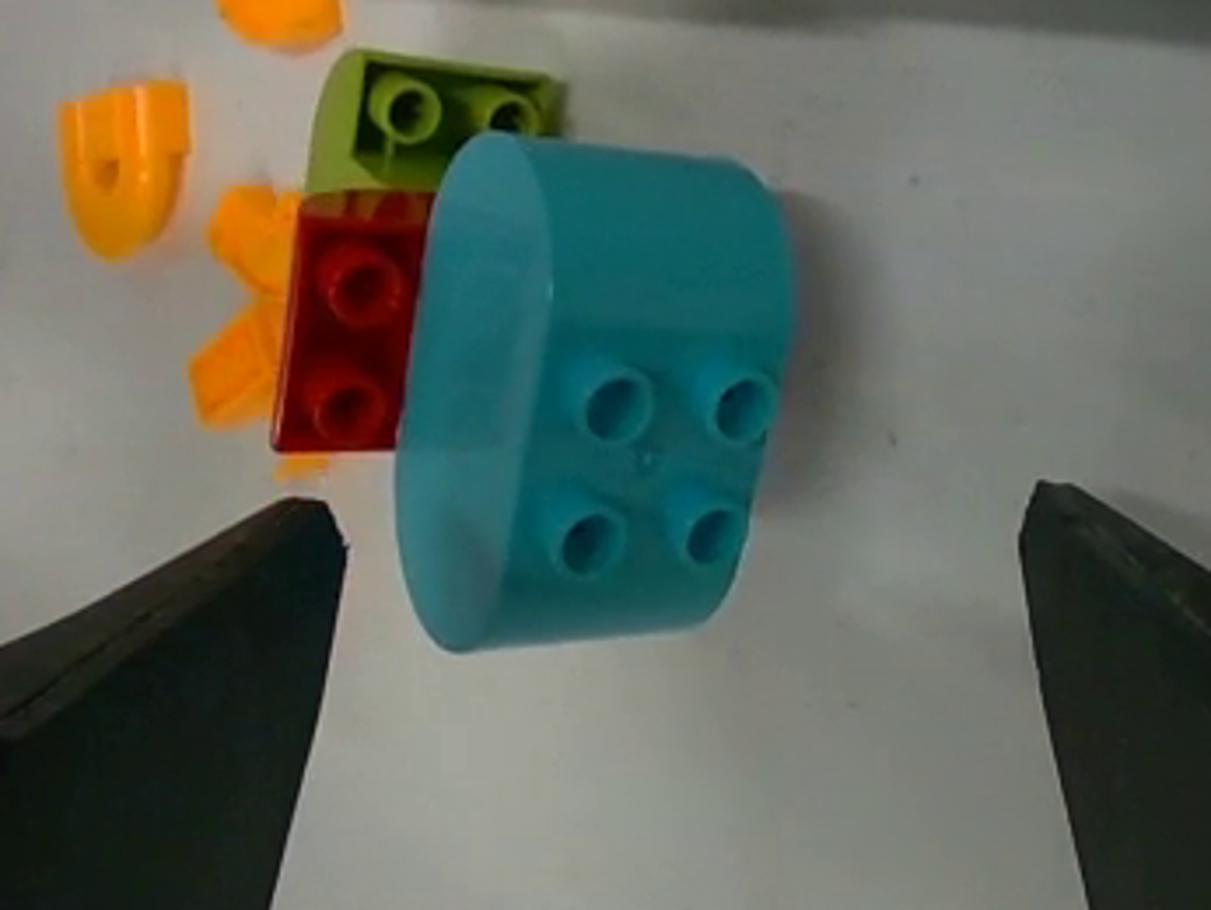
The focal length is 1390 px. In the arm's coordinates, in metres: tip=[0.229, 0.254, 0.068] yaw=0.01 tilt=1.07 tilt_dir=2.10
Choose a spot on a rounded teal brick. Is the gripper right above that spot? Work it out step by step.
Rounded teal brick: pixel (600, 404)
Where the gripper would land: (919, 482)
Error right in the image: about -0.007 m
Error up in the image: about 0.013 m
Image right, in the arm's axes = (cos(yaw), sin(yaw)) = (cos(0.01), sin(0.01)) = (1.000, 0.010)
Image up, in the arm's axes = (-sin(yaw), cos(yaw)) = (-0.010, 1.000)
Move = error right * image right + error up * image up = -0.007 * (1.000, 0.010) + 0.013 * (-0.010, 1.000) = (-0.007, 0.013) m
Target = tip + move = (0.229, 0.254) + (-0.007, 0.013) = (0.222, 0.267) m
Distance to move = sqrt((-0.007)^2 + 0.013^2) = 0.015 m
Lined up (within 0.02 m)? 0.015 < 0.02, so yes
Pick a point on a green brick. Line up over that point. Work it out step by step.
Green brick: pixel (435, 117)
Where the gripper would land: (919, 482)
Error right in the image: about -0.065 m
Error up in the image: about 0.053 m
Image right, in the arm's axes = (cos(yaw), sin(yaw)) = (cos(0.01), sin(0.01)) = (1.000, 0.010)
Image up, in the arm's axes = (-sin(yaw), cos(yaw)) = (-0.010, 1.000)
Move = error right * image right + error up * image up = -0.065 * (1.000, 0.010) + 0.053 * (-0.010, 1.000) = (-0.066, 0.052) m
Target = tip + move = (0.229, 0.254) + (-0.066, 0.052) = (0.163, 0.306) m
Distance to move = sqrt((-0.066)^2 + 0.052^2) = 0.084 m
Lined up already (within 0.02 m)? 0.084 >= 0.02, so no
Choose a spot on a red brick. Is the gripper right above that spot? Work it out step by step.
Red brick: pixel (355, 316)
Where the gripper would land: (919, 482)
Error right in the image: about -0.044 m
Error up in the image: about 0.022 m
Image right, in the arm's axes = (cos(yaw), sin(yaw)) = (cos(0.01), sin(0.01)) = (1.000, 0.010)
Image up, in the arm's axes = (-sin(yaw), cos(yaw)) = (-0.010, 1.000)
Move = error right * image right + error up * image up = -0.044 * (1.000, 0.010) + 0.022 * (-0.010, 1.000) = (-0.044, 0.022) m
Target = tip + move = (0.229, 0.254) + (-0.044, 0.022) = (0.185, 0.276) m
Distance to move = sqrt((-0.044)^2 + 0.022^2) = 0.049 m
Lined up (within 0.02 m)? 0.049 >= 0.02, so no
